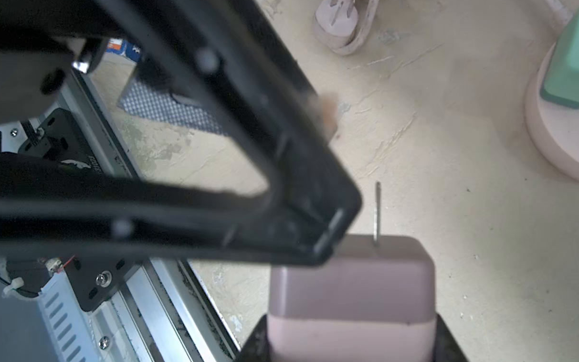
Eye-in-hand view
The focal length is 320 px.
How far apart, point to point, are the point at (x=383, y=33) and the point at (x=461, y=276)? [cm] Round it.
19cm.
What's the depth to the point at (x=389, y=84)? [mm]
244mm.
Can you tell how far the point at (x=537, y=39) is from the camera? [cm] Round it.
20cm.
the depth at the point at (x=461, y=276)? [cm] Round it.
21cm.
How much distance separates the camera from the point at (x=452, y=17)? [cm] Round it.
23cm.
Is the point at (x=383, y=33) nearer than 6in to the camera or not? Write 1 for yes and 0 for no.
0
